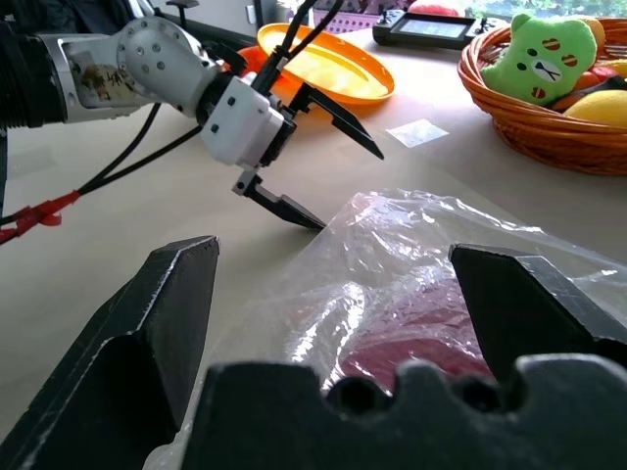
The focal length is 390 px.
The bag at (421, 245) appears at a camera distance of 250 mm.
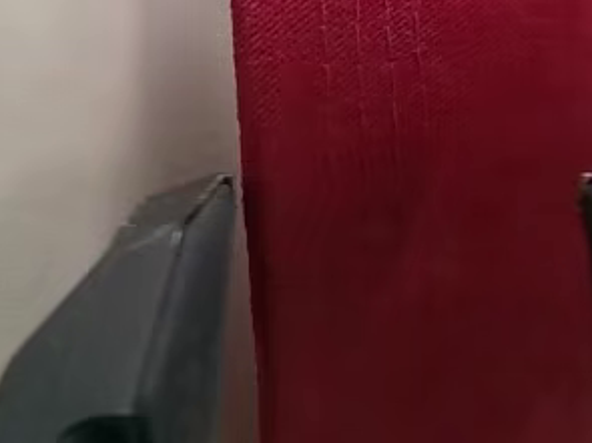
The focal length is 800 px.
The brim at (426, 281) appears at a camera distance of 121 mm.
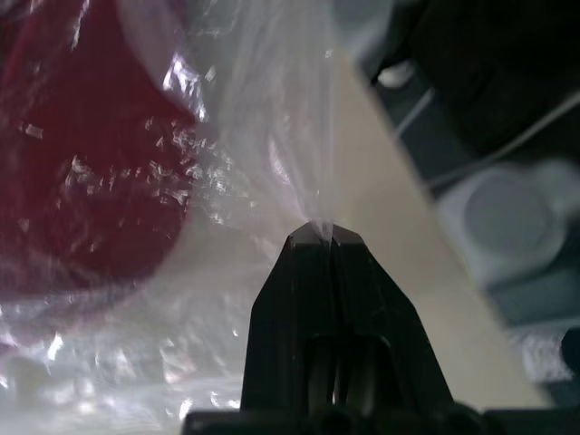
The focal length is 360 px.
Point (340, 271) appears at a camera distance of 72 mm.
